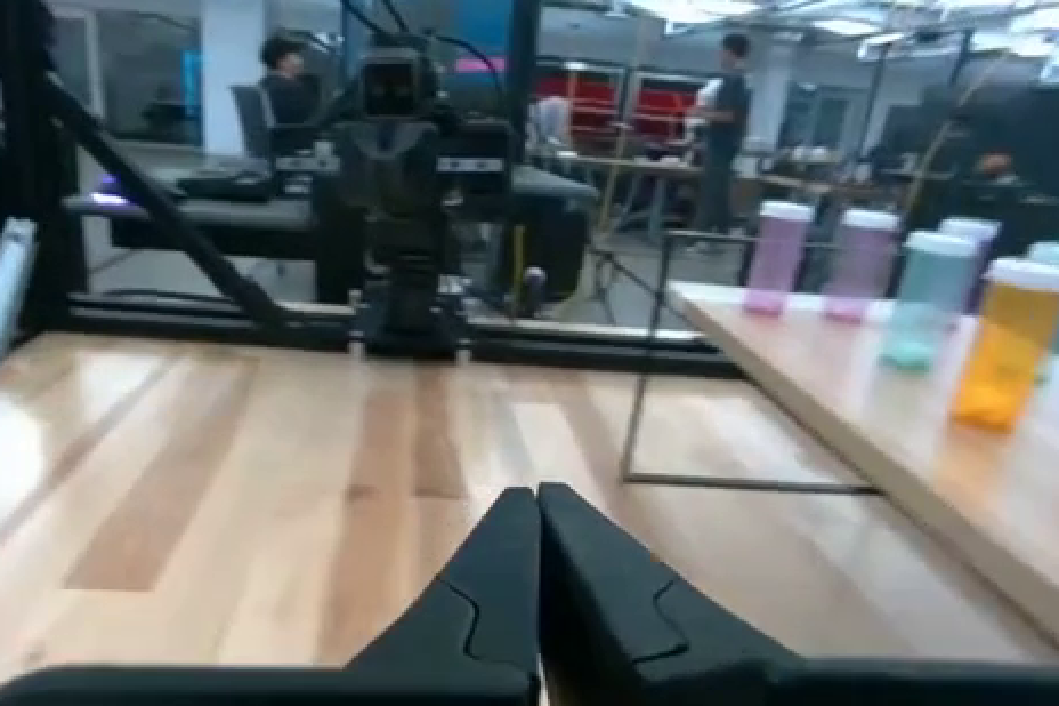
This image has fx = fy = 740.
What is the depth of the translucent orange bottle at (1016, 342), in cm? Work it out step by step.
Physical size ≈ 6.3 cm
Endpoints: (995, 427), (1037, 263)
Size in pixels = √((1037 − 995)² + (427 − 263)²) = 169 px
Depth = focal length × physical size / size in pixels = 740 × 6.3 / 169 = 27.6 cm
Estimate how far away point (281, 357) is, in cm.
71.9
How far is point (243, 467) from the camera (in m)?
0.509
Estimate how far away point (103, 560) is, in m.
0.397
